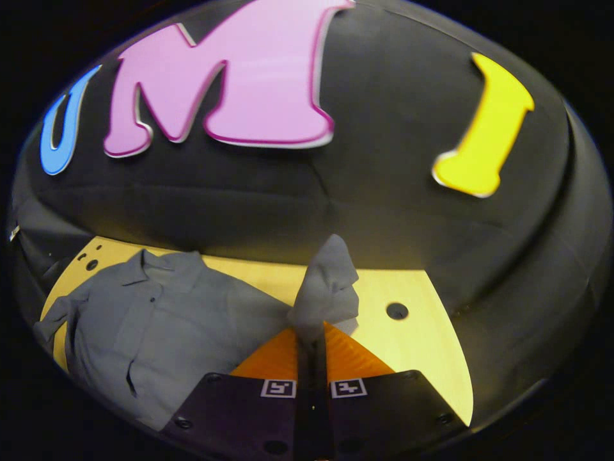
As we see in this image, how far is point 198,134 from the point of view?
0.608 feet

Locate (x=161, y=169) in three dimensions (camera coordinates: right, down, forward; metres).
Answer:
(-0.200, -0.096, 0.219)

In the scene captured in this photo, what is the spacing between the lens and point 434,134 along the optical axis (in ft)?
0.581

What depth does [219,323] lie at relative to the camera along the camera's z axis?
23.6 cm

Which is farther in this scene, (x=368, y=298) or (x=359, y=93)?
(x=368, y=298)

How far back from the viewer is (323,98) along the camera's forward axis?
15.9cm

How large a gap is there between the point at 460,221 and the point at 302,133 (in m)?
0.303

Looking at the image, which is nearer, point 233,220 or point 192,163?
point 192,163

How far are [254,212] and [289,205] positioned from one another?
5.4cm

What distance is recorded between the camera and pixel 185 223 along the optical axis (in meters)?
0.312

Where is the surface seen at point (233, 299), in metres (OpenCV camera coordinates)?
(-0.108, 0.114, 0.272)

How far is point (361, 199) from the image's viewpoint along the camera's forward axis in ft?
0.872

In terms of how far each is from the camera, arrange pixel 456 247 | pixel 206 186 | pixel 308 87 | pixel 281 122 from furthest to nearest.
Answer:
pixel 456 247 > pixel 206 186 > pixel 281 122 > pixel 308 87

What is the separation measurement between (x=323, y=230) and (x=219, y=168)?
184 millimetres

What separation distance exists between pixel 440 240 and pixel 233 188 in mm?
370

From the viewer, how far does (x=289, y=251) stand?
1.219 feet

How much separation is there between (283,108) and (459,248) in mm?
434

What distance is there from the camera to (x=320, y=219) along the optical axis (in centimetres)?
30.1

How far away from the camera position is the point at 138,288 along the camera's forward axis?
0.248 m

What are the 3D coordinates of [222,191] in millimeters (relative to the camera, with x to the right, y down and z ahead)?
(-114, -61, 257)

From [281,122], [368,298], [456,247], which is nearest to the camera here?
[281,122]

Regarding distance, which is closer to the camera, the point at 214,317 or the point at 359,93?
the point at 359,93

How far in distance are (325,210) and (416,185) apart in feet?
0.436
